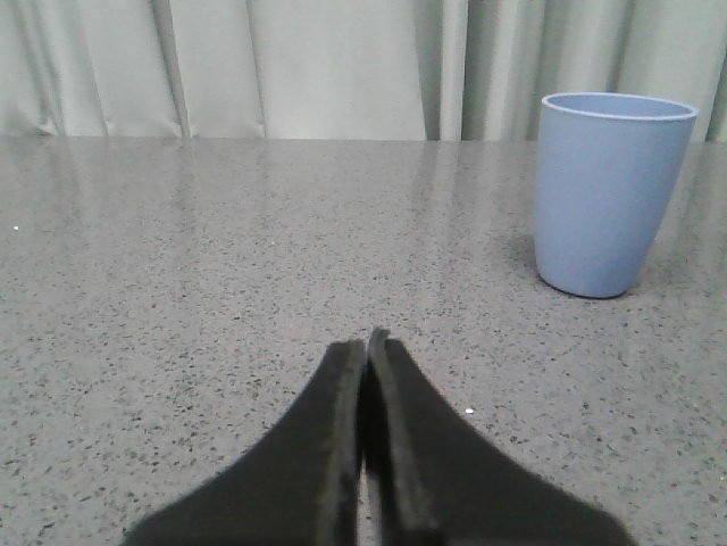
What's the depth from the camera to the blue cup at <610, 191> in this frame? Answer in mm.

286 mm.

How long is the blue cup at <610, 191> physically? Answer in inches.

4.8 in.

